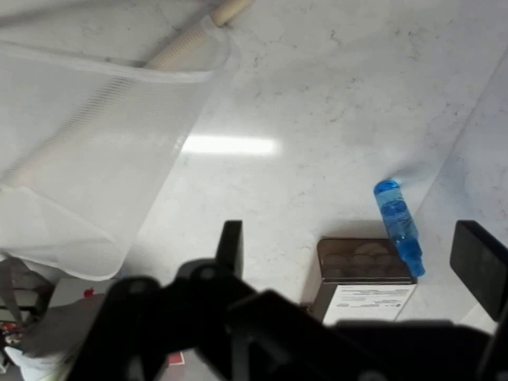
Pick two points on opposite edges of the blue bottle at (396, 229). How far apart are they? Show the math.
True span ≈ 3.1 cm
Endpoints: (387, 234), (413, 223)
Apparent span = sqrt((413 - 387)^2 + (234 - 223)^2) = 28 px
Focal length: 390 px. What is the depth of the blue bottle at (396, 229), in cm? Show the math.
Depth = focal length * true span / apparent span = 390 * 3.1 / 28 = 43.2 cm
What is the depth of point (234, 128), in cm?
40.1
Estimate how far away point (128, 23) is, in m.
0.321
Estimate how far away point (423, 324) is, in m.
0.097
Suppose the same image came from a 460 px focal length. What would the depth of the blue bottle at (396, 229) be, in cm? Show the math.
Depth = focal length * true span / apparent span = 460 * 3.1 / 28 = 50.9 cm
